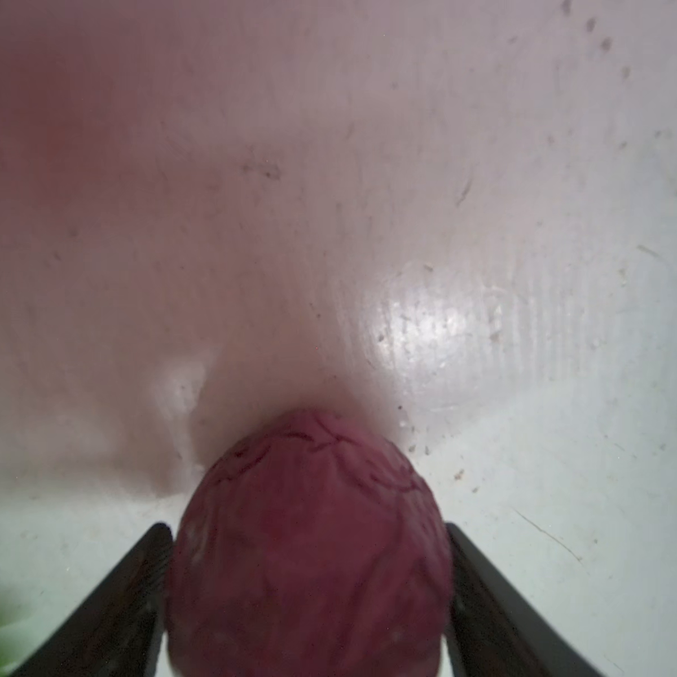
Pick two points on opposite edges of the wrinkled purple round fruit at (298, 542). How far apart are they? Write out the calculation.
True size: about 5.7 cm
Edges: (175, 542), (449, 542)
Size in pixels = 449 - 175 = 274 px
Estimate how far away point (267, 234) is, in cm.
7.8
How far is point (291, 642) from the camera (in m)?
0.065
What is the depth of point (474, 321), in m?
0.093
